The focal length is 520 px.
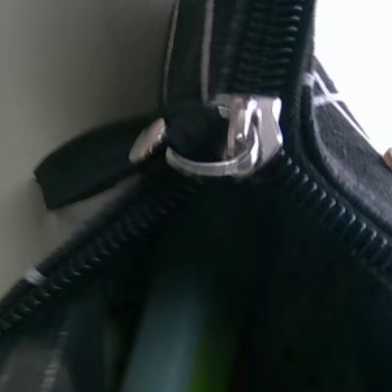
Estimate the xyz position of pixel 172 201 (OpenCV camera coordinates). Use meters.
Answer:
(-0.003, 0.001, 0.076)

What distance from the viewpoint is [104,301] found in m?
0.08

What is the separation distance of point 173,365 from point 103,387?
0.01 m

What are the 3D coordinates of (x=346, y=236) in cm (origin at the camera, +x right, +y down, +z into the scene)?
(2.0, 0.5, 6.6)

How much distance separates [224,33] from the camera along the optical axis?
0.07 meters

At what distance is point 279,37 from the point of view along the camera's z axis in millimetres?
71

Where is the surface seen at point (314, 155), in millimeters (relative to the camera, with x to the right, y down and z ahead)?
(16, -5, 70)

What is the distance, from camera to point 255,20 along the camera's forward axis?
0.07 m

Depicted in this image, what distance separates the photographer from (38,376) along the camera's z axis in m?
0.06

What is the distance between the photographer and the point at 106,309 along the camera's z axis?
3.07 inches

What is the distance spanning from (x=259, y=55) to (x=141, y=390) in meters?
0.05

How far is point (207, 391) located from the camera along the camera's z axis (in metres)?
0.08

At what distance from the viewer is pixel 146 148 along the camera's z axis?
0.259 ft

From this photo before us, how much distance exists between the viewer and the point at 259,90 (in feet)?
0.23

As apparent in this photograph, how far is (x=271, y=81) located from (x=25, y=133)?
6.0 cm
